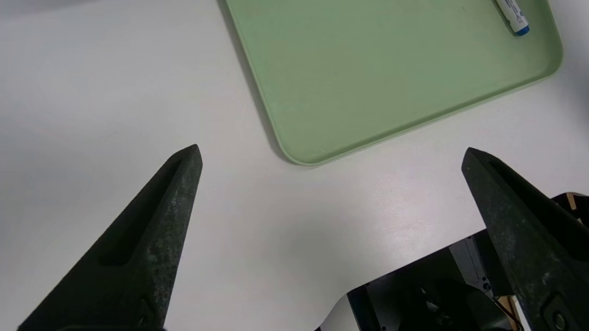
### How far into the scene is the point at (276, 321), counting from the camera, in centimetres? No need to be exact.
36 centimetres

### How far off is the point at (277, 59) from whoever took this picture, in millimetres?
374 millimetres

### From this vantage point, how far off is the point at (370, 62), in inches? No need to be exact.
15 inches

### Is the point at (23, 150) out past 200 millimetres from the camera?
yes

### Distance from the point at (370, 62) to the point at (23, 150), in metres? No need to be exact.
0.36 metres

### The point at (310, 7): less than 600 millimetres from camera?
yes

